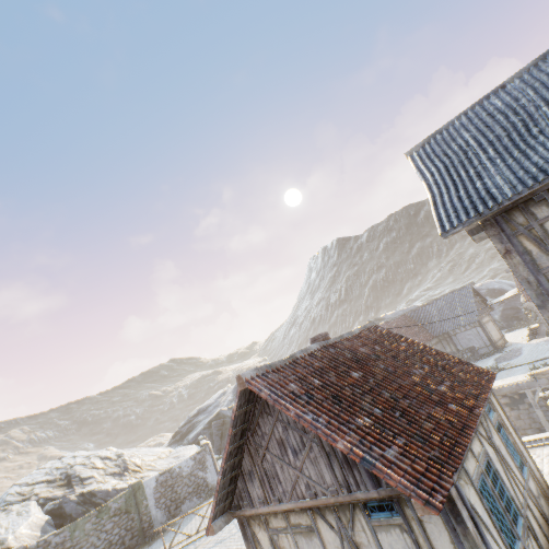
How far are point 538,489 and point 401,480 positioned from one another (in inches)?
247

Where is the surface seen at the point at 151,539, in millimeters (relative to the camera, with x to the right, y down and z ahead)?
(-7334, 15609, 21578)

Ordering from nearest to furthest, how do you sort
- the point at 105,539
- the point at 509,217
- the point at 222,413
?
the point at 509,217 → the point at 105,539 → the point at 222,413

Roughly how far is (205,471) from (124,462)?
8912 millimetres

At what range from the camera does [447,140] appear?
31.4ft

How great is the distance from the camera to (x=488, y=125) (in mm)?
8732

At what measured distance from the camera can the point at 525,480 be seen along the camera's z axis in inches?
360

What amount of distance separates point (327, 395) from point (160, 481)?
21.0m

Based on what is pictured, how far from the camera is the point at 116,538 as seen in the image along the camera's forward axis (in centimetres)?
2085

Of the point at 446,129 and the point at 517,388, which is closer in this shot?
the point at 446,129

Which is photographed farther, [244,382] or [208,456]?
[208,456]

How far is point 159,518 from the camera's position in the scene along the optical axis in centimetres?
2287

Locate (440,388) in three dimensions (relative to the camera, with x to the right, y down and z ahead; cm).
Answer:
(446, 305, 984)

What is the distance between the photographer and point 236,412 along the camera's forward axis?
326 inches

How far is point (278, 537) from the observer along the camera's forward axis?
8.88 metres

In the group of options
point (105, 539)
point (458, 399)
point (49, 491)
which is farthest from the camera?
point (49, 491)

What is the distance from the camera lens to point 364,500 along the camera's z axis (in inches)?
291

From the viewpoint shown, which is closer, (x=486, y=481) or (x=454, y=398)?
(x=486, y=481)

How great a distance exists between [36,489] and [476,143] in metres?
34.7

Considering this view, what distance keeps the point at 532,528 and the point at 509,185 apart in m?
7.38

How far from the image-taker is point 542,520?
28.9 ft

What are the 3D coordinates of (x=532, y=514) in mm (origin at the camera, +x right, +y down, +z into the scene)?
(5825, 5408, 8495)

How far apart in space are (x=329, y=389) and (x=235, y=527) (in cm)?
1375
